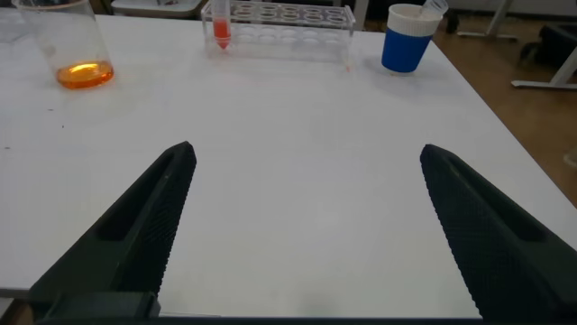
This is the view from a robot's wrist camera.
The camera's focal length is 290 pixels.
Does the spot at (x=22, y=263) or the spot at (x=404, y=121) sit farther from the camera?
spot at (x=404, y=121)
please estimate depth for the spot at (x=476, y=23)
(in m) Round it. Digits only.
3.02
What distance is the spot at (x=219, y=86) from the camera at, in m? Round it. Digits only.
0.43
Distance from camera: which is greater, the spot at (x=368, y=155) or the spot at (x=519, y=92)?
spot at (x=519, y=92)
